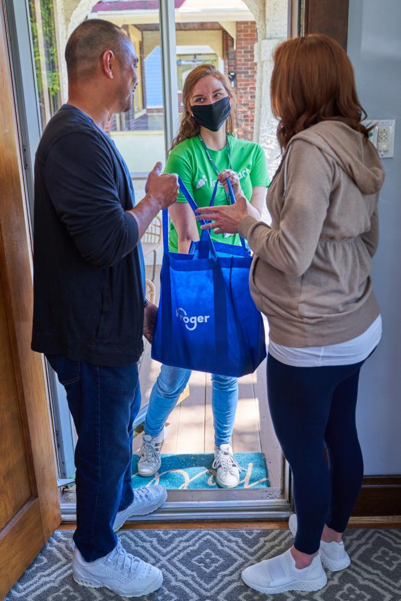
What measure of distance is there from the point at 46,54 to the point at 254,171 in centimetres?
102

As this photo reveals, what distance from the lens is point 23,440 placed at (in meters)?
1.53

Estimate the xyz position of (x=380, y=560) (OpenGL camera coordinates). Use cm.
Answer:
(54, -78, -155)

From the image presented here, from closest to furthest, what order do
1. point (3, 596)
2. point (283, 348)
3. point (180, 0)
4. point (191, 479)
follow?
point (283, 348)
point (3, 596)
point (191, 479)
point (180, 0)

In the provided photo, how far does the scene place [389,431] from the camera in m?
1.69

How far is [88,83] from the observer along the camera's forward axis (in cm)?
123

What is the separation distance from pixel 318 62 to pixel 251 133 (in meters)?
5.42

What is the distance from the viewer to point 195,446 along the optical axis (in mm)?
2371

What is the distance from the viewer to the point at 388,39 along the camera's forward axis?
4.67 ft

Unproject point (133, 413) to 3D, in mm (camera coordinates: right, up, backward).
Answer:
(-199, -334, -1530)

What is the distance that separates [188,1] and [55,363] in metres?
6.61

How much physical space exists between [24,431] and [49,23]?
1709 millimetres

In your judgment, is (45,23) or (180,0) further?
(180,0)

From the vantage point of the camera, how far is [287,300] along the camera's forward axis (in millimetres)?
1162

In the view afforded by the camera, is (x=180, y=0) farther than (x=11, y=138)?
Yes

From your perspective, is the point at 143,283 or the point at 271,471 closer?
the point at 143,283

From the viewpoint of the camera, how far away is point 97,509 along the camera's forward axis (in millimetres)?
1377

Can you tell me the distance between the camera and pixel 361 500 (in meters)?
1.71

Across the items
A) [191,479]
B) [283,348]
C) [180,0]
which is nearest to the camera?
[283,348]

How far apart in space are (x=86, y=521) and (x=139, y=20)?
3354mm

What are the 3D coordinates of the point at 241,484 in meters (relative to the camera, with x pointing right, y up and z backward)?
(0.16, -0.73, -2.04)

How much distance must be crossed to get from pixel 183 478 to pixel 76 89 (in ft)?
4.95

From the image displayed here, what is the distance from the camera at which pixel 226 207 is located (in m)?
1.29
